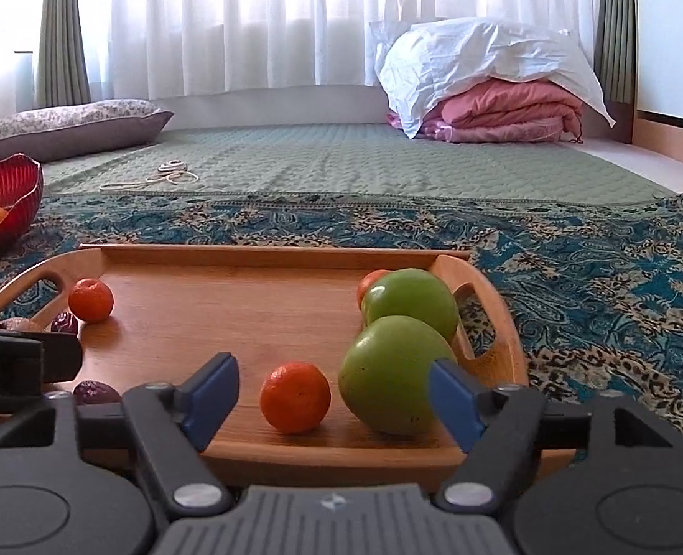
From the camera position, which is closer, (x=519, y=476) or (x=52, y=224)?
(x=519, y=476)

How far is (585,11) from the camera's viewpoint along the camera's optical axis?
1.428 metres

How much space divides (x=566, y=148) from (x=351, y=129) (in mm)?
750

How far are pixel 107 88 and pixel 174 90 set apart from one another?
0.315 metres

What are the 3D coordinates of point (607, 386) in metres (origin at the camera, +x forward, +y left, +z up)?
(0.254, -0.168, -0.071)

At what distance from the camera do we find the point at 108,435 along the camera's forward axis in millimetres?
82

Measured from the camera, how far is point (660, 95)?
1.220m

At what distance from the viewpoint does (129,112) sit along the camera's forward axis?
1290 millimetres

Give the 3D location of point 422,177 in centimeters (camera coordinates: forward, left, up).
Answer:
(86.3, -15.5, 19.1)

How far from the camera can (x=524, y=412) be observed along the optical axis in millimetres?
84

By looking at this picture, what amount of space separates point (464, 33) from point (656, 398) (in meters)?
1.367

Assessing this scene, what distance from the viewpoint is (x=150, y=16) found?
4.931ft

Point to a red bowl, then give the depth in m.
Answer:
[24,181], 0.562 m

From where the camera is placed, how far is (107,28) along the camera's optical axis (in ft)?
4.962

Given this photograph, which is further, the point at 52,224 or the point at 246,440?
the point at 52,224

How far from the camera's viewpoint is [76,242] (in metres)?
0.486

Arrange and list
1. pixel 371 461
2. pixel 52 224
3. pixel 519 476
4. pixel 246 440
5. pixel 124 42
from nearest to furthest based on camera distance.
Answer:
1. pixel 519 476
2. pixel 371 461
3. pixel 246 440
4. pixel 52 224
5. pixel 124 42

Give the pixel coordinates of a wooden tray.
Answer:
(241, 302)

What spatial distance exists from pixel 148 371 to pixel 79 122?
128.5cm
